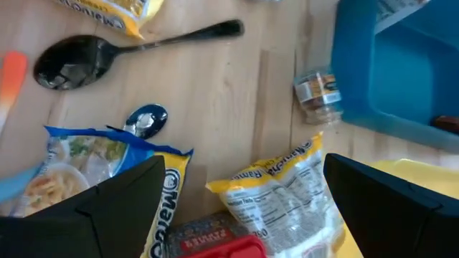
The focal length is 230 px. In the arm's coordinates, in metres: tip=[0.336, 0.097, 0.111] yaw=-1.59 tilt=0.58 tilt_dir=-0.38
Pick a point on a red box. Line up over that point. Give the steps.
Red box: at (214, 240)
Spot straight below the gripper: (210, 169)
Offset right in the image ≈ -0.005 m
Offset up in the image ≈ -0.049 m
Image right, in the arm's axes = (cos(yaw), sin(yaw)) = (cos(-1.59), sin(-1.59)) = (-0.019, -1.000)
Image up, in the arm's axes = (-sin(yaw), cos(yaw)) = (1.000, -0.019)
Move = offset right × image right + offset up × image up = -0.005 × (-0.019, -1.000) + (-0.049) × (1.000, -0.019) = (-0.049, 0.006) m
Target = tip + move = (0.336, 0.097) + (-0.049, 0.006) = (0.287, 0.103) m
Length of the move = √((-0.049)² + 0.006²) = 0.049 m
Lined up before the move (within 0.02 m)? 0.049 ≥ 0.02, so no
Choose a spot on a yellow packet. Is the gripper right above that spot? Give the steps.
Yellow packet: at (279, 190)
Spot straight below the gripper: (210, 169)
Offset right in the image ≈ 0.053 m
Offset up in the image ≈ -0.018 m
Image right, in the arm's axes = (cos(yaw), sin(yaw)) = (cos(-1.59), sin(-1.59)) = (-0.019, -1.000)
Image up, in the arm's axes = (-sin(yaw), cos(yaw)) = (1.000, -0.019)
Move = offset right × image right + offset up × image up = 0.053 × (-0.019, -1.000) + (-0.018) × (1.000, -0.019) = (-0.019, -0.053) m
Target = tip + move = (0.336, 0.097) + (-0.019, -0.053) = (0.317, 0.044) m
Length of the move = √((-0.019)² + (-0.053)²) = 0.056 m
Lined up (within 0.02 m)? 0.056 ≥ 0.02, so no
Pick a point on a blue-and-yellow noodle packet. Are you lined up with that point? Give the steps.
Blue-and-yellow noodle packet: at (93, 158)
Spot straight below the gripper: (210, 169)
Offset right in the image ≈ -0.092 m
Offset up in the image ≈ 0.006 m
Image right, in the arm's axes = (cos(yaw), sin(yaw)) = (cos(-1.59), sin(-1.59)) = (-0.019, -1.000)
Image up, in the arm's axes = (-sin(yaw), cos(yaw)) = (1.000, -0.019)
Move = offset right × image right + offset up × image up = -0.092 × (-0.019, -1.000) + 0.006 × (1.000, -0.019) = (0.008, 0.092) m
Target = tip + move = (0.336, 0.097) + (0.008, 0.092) = (0.344, 0.189) m
Length of the move = √(0.008² + 0.092²) = 0.092 m
Lined up (within 0.02 m)? 0.092 ≥ 0.02, so no
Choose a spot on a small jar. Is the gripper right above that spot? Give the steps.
Small jar: at (318, 91)
Spot straight below the gripper: (210, 169)
Offset right in the image ≈ 0.105 m
Offset up in the image ≈ 0.078 m
Image right, in the arm's axes = (cos(yaw), sin(yaw)) = (cos(-1.59), sin(-1.59)) = (-0.019, -1.000)
Image up, in the arm's axes = (-sin(yaw), cos(yaw)) = (1.000, -0.019)
Move = offset right × image right + offset up × image up = 0.105 × (-0.019, -1.000) + 0.078 × (1.000, -0.019) = (0.076, -0.106) m
Target = tip + move = (0.336, 0.097) + (0.076, -0.106) = (0.412, -0.009) m
Length of the move = √(0.076² + (-0.106)²) = 0.130 m
Lined up (within 0.02 m)? 0.130 ≥ 0.02, so no
